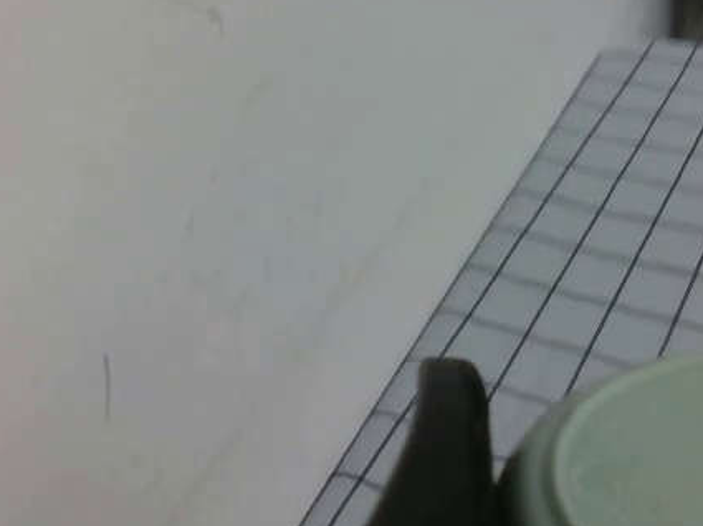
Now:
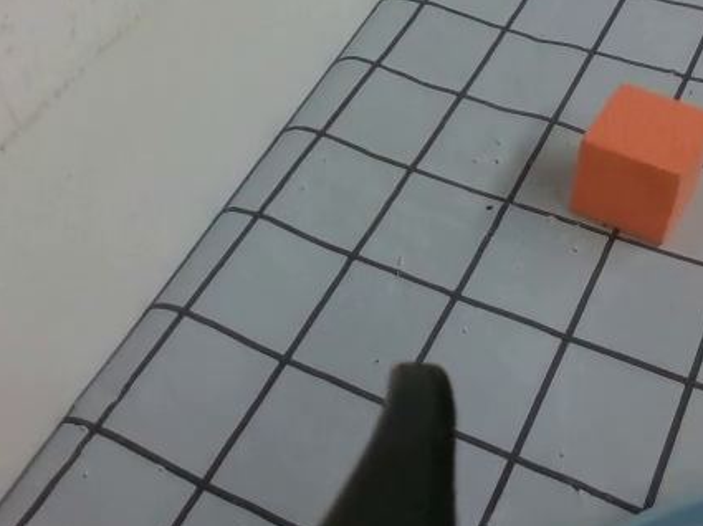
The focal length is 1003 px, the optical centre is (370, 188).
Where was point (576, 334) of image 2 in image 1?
out of view
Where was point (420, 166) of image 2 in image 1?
hidden
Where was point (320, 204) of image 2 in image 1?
hidden
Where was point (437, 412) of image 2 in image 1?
on the gripper
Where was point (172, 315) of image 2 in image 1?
out of view
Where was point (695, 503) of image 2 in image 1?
out of view
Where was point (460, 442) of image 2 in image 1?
on the gripper
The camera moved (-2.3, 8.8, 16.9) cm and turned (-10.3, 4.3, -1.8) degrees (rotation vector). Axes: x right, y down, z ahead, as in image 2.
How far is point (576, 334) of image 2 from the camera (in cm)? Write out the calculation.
Match in image 1: out of view, so can't triangulate
Depth by eye ~ 40.6 cm
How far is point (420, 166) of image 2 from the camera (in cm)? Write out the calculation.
Match in image 1: hidden, so can't triangulate
Depth by eye ~ 48.0 cm
